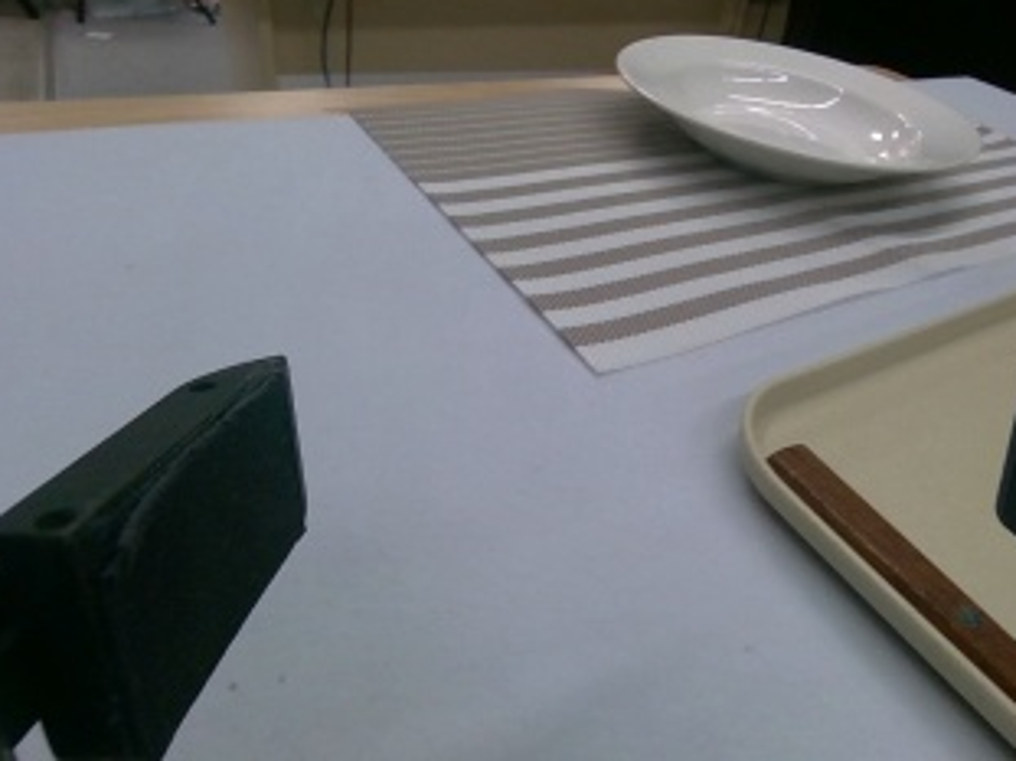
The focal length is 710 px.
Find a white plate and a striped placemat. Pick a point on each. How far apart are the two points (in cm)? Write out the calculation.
White plate: at (802, 115), depth ≈ 46.8 cm
Striped placemat: at (664, 249), depth ≈ 31.5 cm
Gap in the image plane ≈ 15.9 cm
Depth gap = 46.8 - 31.5 = 15.3 cm
Total distance = sqrt(gap in the image plane^2 + depth gap^2) = sqrt(15.9^2 + 15.3^2) = 22.1 cm
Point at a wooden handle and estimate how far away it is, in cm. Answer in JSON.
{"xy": [880, 543], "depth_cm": 17.7}
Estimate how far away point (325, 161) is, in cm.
33.5
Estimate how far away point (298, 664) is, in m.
0.15
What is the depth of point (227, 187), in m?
0.30
